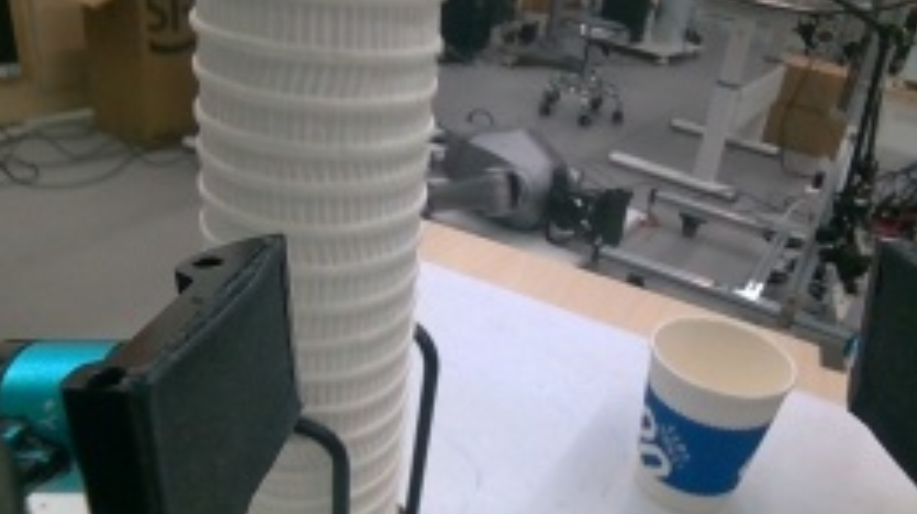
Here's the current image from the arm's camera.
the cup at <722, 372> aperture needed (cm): 6.1
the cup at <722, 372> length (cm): 10.8
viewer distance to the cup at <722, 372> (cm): 42.0
